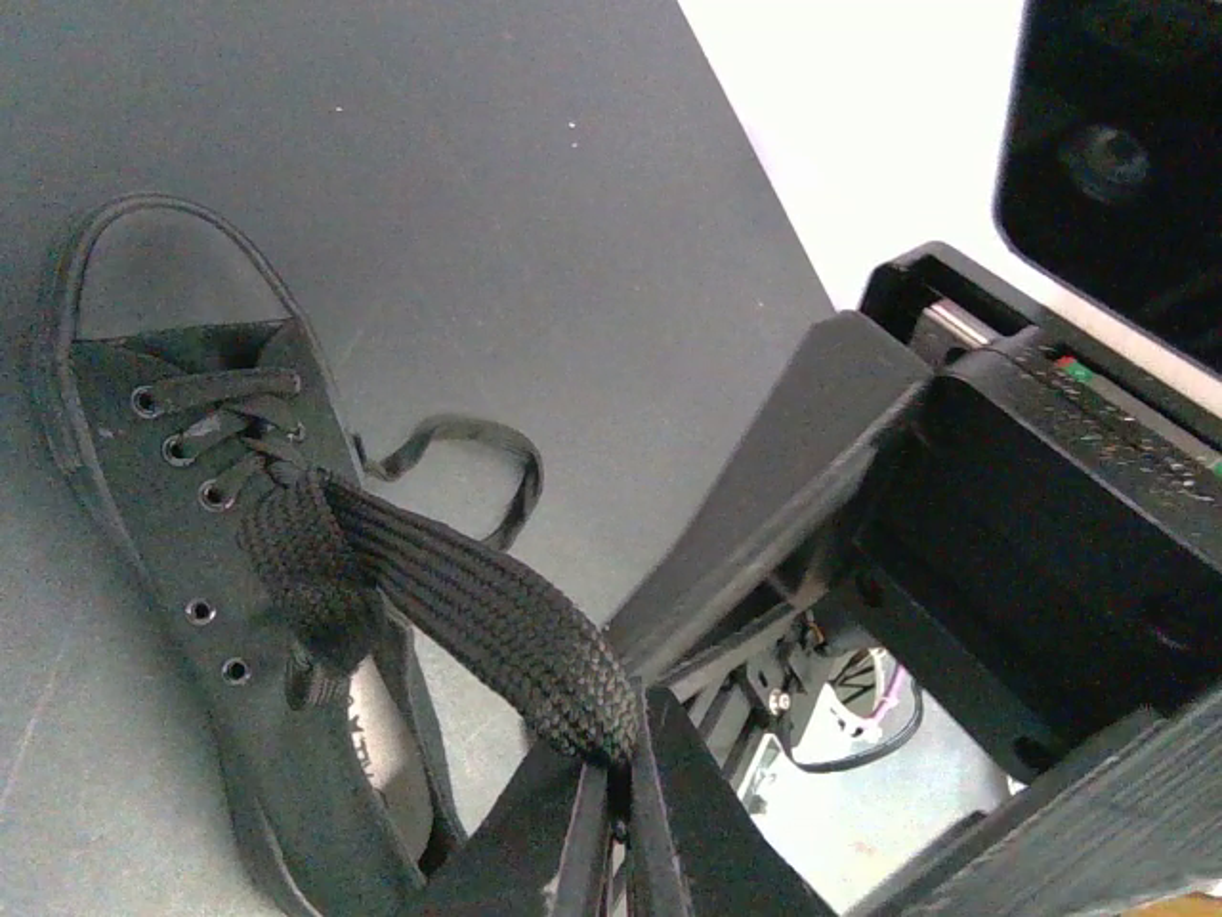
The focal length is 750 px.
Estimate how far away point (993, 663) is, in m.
0.128
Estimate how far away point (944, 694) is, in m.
0.141
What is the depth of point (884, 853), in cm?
52.0
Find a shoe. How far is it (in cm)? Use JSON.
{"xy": [184, 392], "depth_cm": 21.9}
